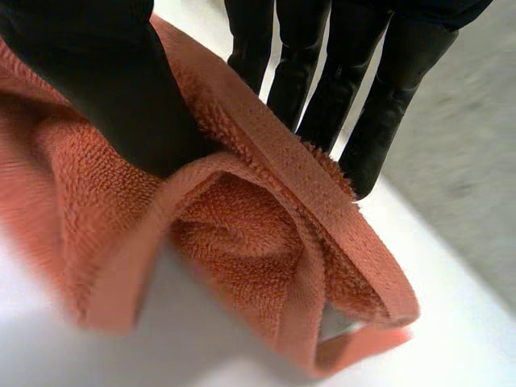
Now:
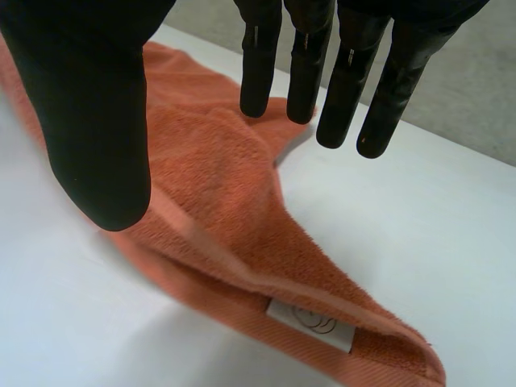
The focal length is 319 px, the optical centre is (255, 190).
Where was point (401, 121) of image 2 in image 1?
[429, 229]
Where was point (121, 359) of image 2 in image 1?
out of view
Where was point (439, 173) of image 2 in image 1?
[457, 326]
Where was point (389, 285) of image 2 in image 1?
out of view
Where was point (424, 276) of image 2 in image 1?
out of view
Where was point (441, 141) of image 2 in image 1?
[469, 277]
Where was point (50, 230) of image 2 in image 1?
out of view
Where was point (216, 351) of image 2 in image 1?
out of view
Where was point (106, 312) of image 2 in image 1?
out of view
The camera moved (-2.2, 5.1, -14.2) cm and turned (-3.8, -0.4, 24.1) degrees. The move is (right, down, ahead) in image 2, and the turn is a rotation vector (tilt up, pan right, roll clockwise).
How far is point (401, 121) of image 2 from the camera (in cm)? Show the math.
Same point in image 1: (429, 229)
Lens distortion: small
With the camera's turn undone = (429, 229) rotated by (3.8, 0.4, -24.1) degrees = (429, 133)
Parallax in x = 429 - 401 = 28 px
Pixels from centre = 429 - 255 = 174 px
Depth = (focal length * move right - pixels from centre * move ahead) / parallax = (319 * (-2.2) - 174 * (-14.2)) / 28 = (-701.8 - (-2470.8)) / 28 = 1769 / 28 = 63.2 cm
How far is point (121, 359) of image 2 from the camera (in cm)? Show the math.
Same point in image 1: out of view, so can't triangulate
Depth by eye: about 25.1 cm
